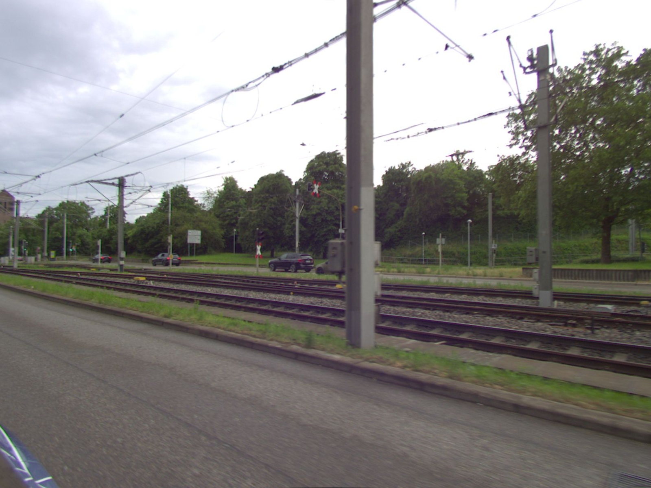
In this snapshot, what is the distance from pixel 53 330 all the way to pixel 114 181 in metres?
23.4

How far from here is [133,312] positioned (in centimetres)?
999

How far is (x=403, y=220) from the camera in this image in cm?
6280

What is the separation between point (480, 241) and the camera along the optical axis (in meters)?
57.9

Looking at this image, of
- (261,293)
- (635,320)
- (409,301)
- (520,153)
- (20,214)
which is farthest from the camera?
(20,214)

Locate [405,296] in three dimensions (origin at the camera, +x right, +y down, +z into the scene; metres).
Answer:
(3.07, 1.95, 15.42)

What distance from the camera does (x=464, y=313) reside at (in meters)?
10.7

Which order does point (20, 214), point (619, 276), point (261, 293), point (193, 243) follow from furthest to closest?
point (193, 243)
point (20, 214)
point (619, 276)
point (261, 293)

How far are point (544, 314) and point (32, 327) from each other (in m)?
11.4

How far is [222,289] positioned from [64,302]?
6.92m

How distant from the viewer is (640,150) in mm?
24892

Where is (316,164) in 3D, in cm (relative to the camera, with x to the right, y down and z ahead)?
(-119, -1078, 5646)

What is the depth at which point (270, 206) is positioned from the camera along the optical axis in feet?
181

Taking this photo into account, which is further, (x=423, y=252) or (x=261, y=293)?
(x=423, y=252)

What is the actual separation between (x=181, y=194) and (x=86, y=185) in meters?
47.3

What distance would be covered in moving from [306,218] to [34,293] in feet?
127

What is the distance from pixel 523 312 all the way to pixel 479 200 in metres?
51.0

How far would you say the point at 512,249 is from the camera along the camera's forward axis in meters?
55.7

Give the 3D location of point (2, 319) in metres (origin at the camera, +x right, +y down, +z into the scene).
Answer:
(-8.03, 1.83, 10.25)

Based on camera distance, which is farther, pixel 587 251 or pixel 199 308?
pixel 587 251

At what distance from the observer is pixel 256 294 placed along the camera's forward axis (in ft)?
56.1

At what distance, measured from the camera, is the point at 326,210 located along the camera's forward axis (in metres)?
51.9

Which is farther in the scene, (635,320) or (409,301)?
(409,301)
